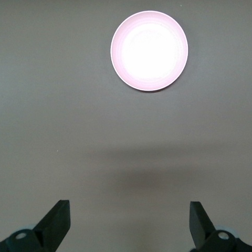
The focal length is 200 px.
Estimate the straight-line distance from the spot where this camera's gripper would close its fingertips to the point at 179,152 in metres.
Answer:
0.414

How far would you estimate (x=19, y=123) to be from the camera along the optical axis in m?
0.611

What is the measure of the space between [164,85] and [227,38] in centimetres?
20.3

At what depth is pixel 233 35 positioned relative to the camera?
50.0cm

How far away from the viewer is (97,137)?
1.905 feet

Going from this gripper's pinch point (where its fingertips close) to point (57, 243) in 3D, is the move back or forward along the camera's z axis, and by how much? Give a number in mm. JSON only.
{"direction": "back", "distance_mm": 33}

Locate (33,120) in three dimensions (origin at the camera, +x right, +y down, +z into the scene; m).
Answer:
(-0.262, -0.015, 0.603)

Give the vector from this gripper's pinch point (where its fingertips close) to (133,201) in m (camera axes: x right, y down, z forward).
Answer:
(0.017, 0.155, 0.421)

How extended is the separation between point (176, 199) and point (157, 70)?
0.361m

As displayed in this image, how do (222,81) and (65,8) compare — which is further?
(65,8)

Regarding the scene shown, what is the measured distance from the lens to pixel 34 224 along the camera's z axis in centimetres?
63.8

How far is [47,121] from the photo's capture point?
59.7 centimetres

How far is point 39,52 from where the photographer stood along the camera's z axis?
57.9cm

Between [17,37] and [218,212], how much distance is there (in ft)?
2.446

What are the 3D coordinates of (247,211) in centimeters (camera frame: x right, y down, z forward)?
(34.3, 24.3, 54.0)

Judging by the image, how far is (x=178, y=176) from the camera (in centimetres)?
55.8

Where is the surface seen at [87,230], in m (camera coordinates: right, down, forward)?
(-0.114, 0.313, 0.616)

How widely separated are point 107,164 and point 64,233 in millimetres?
443

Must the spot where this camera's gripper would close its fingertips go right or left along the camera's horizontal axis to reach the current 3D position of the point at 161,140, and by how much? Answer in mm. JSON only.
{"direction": "right", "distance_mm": 93}

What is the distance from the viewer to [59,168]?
608 millimetres

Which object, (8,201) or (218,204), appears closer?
(218,204)

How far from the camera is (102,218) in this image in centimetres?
60.4

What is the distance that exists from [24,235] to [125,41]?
20.10 inches

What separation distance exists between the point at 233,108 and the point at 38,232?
53.4cm

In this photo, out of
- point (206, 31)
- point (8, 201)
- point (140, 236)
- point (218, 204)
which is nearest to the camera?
point (206, 31)

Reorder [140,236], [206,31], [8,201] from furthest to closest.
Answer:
[8,201], [140,236], [206,31]

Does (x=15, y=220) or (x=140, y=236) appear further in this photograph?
(x=15, y=220)
